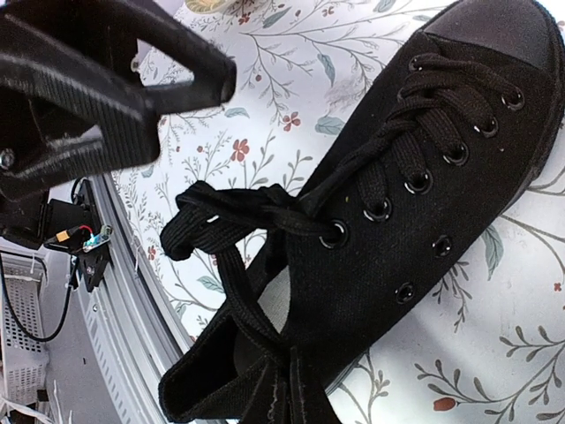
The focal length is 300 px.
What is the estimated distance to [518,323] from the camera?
0.096 m

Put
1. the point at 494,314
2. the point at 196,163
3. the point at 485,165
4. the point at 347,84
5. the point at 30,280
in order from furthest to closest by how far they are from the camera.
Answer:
the point at 30,280
the point at 196,163
the point at 347,84
the point at 494,314
the point at 485,165

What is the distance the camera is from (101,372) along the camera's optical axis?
28.0 centimetres

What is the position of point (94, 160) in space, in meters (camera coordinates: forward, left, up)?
(0.071, 0.053, 0.014)

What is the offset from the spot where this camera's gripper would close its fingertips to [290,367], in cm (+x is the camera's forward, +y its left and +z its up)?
(-1.1, -0.1, 0.5)

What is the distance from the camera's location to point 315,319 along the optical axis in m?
0.092

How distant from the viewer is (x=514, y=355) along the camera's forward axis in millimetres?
93

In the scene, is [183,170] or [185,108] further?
[183,170]

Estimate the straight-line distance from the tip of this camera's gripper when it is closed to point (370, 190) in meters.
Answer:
0.064

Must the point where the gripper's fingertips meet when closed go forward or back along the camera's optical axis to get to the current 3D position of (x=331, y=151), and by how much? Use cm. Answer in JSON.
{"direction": "forward", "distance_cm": 4.1}

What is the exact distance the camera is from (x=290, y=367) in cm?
8.3

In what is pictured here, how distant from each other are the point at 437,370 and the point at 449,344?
1.4 cm

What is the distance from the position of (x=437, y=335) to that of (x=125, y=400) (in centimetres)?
29.9

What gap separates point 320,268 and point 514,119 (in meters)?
0.086

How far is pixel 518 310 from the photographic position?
9.7 cm

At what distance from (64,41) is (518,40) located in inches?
6.96

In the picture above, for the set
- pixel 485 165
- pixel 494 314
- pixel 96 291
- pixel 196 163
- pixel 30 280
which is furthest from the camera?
pixel 30 280

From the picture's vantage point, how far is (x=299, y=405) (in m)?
0.063

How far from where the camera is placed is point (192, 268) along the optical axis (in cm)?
21.9

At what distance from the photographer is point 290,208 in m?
0.092

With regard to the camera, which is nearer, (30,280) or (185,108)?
(185,108)

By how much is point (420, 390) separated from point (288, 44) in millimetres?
250

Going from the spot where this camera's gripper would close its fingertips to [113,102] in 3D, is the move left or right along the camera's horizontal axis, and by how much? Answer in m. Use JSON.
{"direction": "left", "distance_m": 0.040}

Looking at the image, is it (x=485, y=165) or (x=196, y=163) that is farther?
(x=196, y=163)

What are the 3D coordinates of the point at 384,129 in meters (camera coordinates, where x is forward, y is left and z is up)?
(0.098, -0.035, 0.028)

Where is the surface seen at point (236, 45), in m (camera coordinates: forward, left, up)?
(0.262, 0.047, 0.161)
